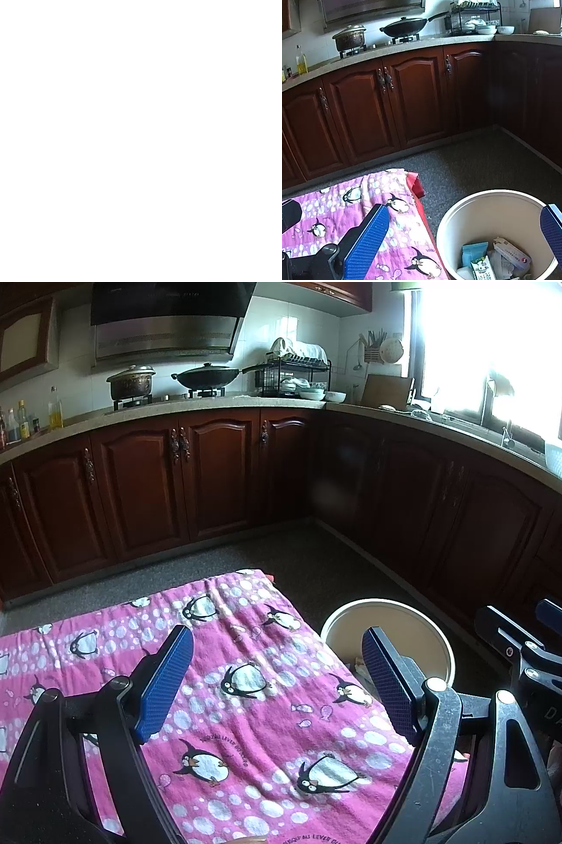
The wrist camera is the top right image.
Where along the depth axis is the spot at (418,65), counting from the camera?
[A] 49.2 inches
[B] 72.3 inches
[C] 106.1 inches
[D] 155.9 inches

A

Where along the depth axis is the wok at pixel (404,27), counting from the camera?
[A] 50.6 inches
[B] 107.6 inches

A

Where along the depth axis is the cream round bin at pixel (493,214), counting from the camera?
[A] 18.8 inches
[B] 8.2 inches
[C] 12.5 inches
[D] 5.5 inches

A

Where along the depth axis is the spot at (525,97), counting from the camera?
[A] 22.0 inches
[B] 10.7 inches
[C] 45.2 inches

C

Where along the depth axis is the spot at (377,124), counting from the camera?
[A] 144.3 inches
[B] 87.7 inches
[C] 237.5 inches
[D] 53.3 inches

D

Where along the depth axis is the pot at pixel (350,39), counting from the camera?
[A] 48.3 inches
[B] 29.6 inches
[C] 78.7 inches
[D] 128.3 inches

A

